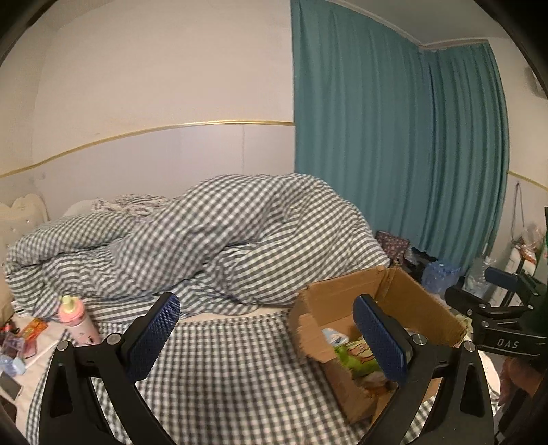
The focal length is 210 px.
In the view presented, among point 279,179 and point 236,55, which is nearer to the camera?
point 279,179

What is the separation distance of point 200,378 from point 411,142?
2.259 meters

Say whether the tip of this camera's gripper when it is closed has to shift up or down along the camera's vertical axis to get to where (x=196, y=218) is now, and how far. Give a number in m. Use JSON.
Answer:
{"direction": "up", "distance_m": 0.069}

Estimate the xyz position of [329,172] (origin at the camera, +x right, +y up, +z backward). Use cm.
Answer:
(47.6, 46.2, -148.7)

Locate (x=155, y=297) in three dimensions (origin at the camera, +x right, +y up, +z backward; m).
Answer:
(-0.300, -0.170, -0.498)

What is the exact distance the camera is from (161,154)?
112.1 centimetres

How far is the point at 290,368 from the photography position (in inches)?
14.92

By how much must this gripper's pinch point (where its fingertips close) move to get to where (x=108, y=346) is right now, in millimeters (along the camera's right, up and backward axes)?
(-64, -11, 72)

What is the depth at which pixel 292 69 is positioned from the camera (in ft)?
3.550

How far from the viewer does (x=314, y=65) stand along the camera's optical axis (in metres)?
1.117

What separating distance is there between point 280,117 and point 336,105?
1.569ft

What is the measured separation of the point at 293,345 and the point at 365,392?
0.256 m

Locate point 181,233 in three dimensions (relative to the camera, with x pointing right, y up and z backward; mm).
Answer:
(-185, 1, -439)

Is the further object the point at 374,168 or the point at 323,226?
the point at 374,168

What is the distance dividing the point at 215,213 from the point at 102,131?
1234 mm

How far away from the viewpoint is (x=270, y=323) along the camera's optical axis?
51.0 centimetres

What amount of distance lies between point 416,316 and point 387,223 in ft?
5.816

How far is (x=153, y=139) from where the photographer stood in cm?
107.2

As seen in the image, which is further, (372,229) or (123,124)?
(372,229)

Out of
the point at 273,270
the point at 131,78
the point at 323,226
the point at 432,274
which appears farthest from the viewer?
the point at 432,274

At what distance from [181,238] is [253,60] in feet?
4.092

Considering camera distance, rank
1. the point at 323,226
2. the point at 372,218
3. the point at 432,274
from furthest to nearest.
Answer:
the point at 372,218
the point at 432,274
the point at 323,226

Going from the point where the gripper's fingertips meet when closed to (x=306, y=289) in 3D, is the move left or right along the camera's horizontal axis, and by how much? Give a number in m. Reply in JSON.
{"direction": "right", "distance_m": 0.084}

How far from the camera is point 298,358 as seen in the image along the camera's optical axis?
1.315 ft

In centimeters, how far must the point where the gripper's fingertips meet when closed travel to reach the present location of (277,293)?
40.1

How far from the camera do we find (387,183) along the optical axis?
167.5 cm

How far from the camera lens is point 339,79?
3.923ft
